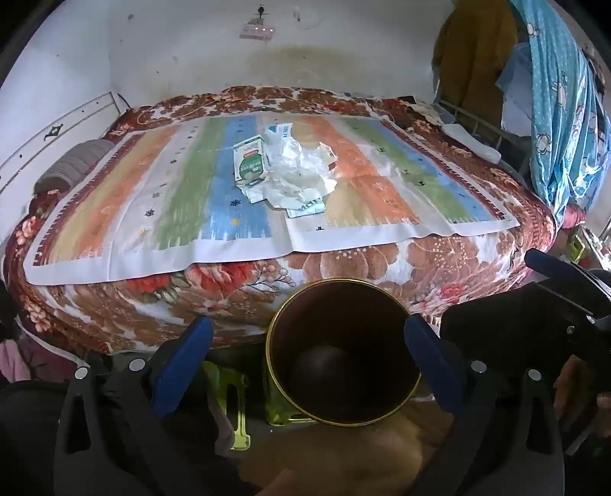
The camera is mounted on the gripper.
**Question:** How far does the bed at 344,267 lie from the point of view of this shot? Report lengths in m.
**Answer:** 0.397 metres

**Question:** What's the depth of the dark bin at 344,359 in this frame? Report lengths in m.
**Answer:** 0.527 metres

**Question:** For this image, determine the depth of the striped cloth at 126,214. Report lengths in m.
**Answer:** 0.388 metres

